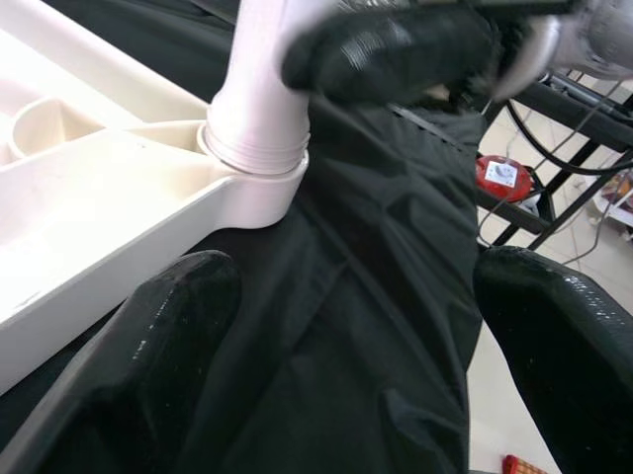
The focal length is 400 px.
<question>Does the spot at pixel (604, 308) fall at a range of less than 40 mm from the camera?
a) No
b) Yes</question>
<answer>a</answer>
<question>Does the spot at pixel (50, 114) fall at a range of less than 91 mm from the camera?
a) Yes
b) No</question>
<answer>b</answer>
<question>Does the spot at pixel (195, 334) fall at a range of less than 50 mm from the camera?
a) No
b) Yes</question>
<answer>a</answer>
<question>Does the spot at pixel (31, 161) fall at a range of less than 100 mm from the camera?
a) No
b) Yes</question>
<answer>a</answer>
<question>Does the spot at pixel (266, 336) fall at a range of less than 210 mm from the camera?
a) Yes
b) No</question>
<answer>a</answer>
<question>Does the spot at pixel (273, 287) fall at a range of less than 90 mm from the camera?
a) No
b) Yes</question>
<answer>a</answer>
